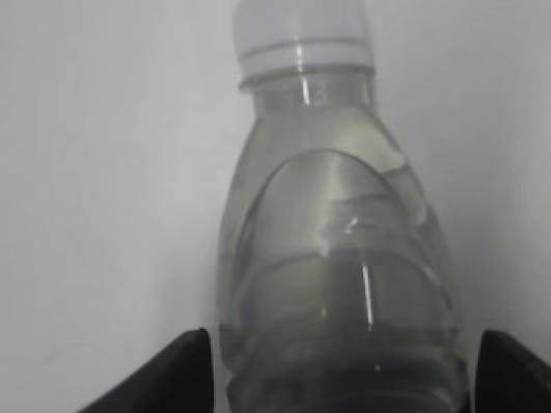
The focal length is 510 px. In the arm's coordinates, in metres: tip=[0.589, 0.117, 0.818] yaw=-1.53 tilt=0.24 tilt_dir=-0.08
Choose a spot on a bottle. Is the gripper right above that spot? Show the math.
Bottle: at (339, 321)
Going straight down, the gripper lands at: (338, 337)
Offset right in the picture ≈ 0.000 m
Offset up in the picture ≈ 0.004 m
Picture right, in the arm's axes = (cos(yaw), sin(yaw)) = (cos(-1.53), sin(-1.53)) = (0.041, -0.999)
Picture up, in the arm's axes = (-sin(yaw), cos(yaw)) = (0.999, 0.041)
Move = offset right × picture right + offset up × picture up = 0.000 × (0.041, -0.999) + 0.004 × (0.999, 0.041) = (0.004, 0.000) m
Target = tip + move = (0.589, 0.117) + (0.004, 0.000) = (0.593, 0.117) m
Distance to move = √(0.004² + 0.000²) = 0.004 m
Lined up (within 0.02 m)? 0.004 < 0.02, so yes
